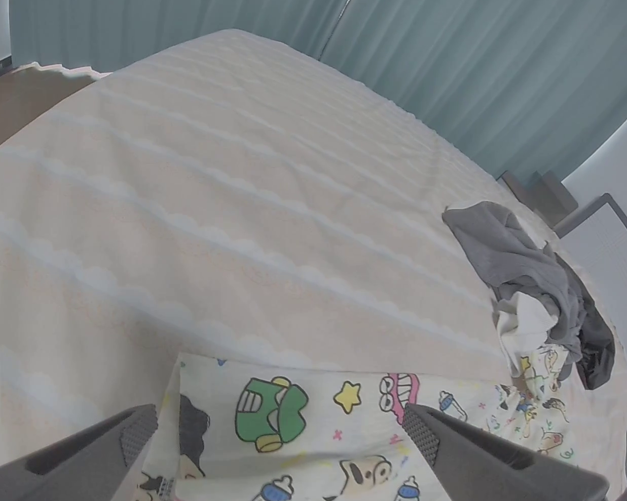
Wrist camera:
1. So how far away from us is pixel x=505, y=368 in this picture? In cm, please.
I'd say 28.7cm.
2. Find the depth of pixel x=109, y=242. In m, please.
Its depth is about 0.153m.
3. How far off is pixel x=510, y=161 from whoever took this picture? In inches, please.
About 53.5in.
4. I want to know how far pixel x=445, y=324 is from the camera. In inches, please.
10.7in, roughly.
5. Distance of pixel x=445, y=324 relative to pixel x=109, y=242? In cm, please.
Roughly 32.7cm in a straight line.
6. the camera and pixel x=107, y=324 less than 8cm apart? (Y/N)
N.
